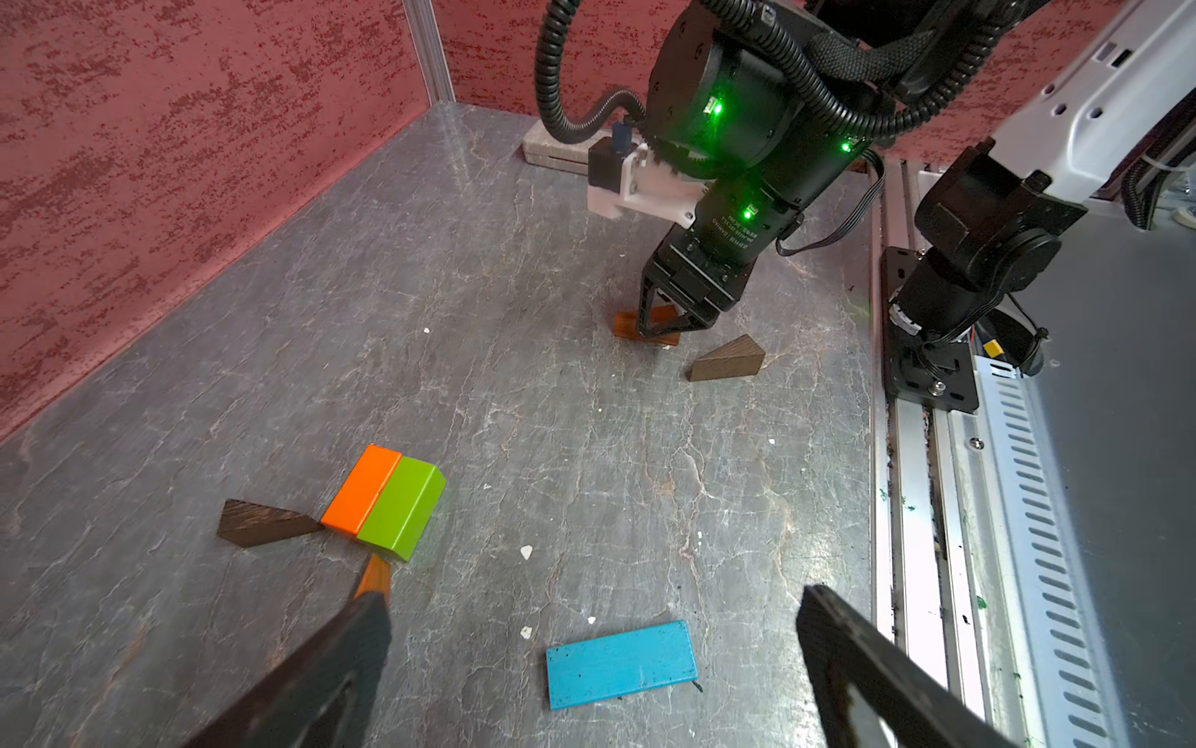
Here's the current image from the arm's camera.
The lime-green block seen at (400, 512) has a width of 3.8 centimetres.
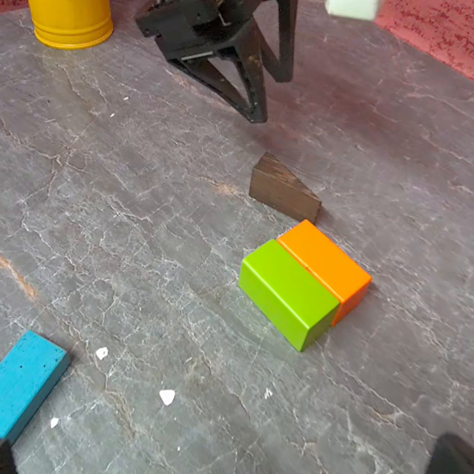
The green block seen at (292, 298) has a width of 3.8 centimetres.
